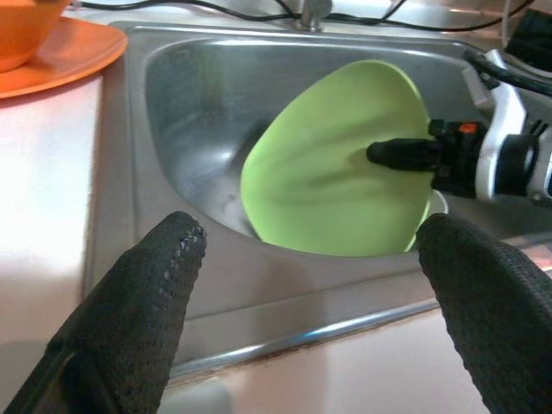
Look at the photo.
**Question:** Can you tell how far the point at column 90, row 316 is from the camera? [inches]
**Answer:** 2.4 in

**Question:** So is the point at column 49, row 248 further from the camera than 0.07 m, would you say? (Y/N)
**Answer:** Y

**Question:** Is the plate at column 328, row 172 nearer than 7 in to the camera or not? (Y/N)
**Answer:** N

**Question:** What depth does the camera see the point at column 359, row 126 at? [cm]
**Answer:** 33.1 cm

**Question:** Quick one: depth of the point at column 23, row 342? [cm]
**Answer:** 12.3 cm

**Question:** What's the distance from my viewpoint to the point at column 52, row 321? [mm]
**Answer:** 129 mm

